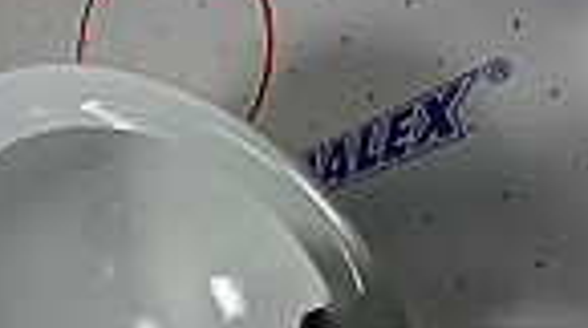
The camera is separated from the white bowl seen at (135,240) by 0.15 m.
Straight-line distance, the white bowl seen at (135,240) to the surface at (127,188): 0.03 m.
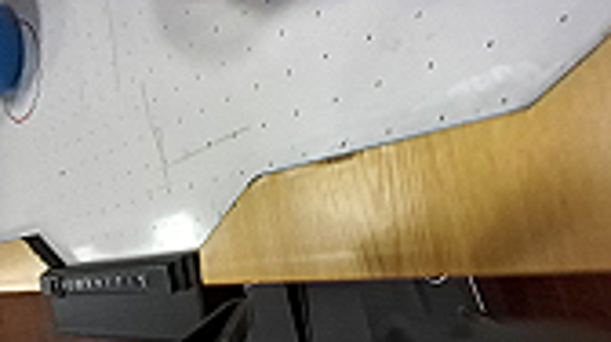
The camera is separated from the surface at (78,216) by 0.32 m.
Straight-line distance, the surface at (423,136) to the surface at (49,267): 0.40 m.
